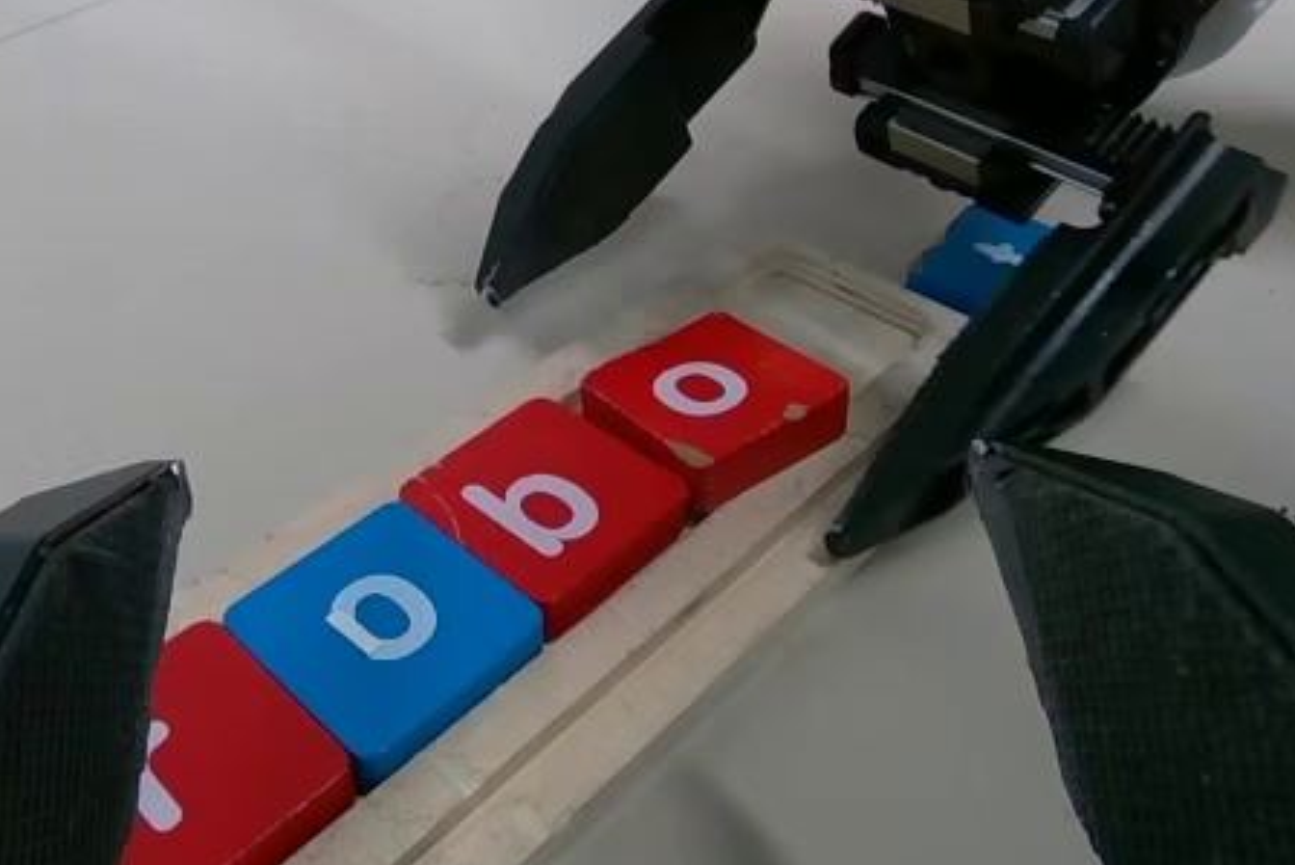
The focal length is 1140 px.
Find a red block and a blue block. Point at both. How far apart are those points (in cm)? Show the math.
Red block: at (544, 499), depth ≈ 16.3 cm
Blue block: at (388, 632), depth ≈ 14.8 cm
Difference in the image plane ≈ 2.7 cm
Depth difference = 16.3 - 14.8 = 1.5 cm
Total distance = √(difference in the image plane² + depth difference²) = √(2.7² + 1.5²) = 3.1 cm
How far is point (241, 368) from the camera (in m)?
0.20
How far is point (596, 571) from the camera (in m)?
0.15
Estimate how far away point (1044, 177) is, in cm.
17.3
